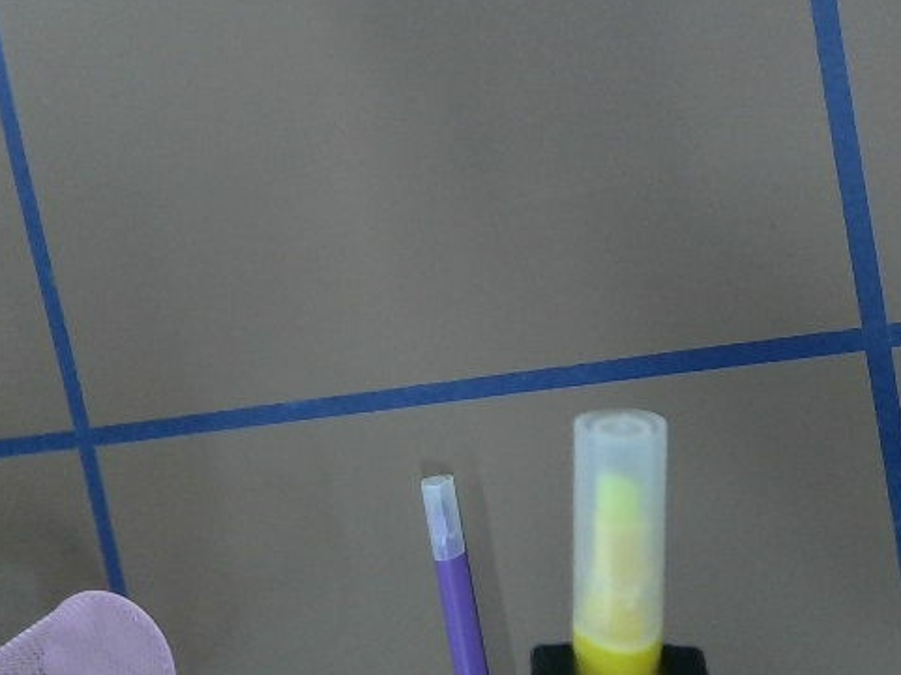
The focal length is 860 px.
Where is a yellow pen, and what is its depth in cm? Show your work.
Pixel: (620, 447)
Opposite edges: (574, 545), (664, 545)
Span in pixels = 664 - 574 = 90 px
Real span ≈ 1.5 cm
Depth = focal length * real span / span in pixels = 860 * 1.5 / 90 = 14.3 cm
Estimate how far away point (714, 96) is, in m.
0.362
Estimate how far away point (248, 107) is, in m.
0.411
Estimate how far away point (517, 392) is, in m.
0.395
